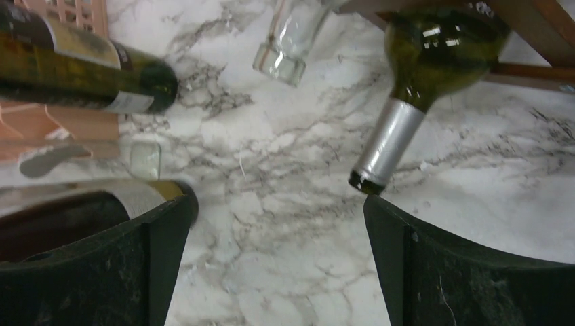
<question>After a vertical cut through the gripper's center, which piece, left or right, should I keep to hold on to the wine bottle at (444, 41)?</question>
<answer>right</answer>
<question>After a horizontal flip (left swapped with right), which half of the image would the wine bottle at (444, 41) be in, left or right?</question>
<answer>left</answer>
